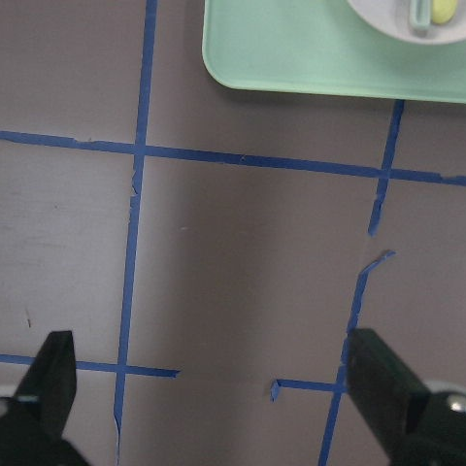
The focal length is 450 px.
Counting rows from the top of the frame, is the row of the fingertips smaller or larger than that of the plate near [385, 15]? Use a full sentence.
The row number is larger for the fingertips.
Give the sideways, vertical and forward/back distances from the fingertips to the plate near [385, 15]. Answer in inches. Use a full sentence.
The gripper-frame move from the fingertips to the plate near [385, 15] is 6.6in right, 7.0in up and 11.5in forward.
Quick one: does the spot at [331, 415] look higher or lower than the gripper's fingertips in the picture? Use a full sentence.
In the picture, the spot at [331, 415] appears lower than the gripper's fingertips.
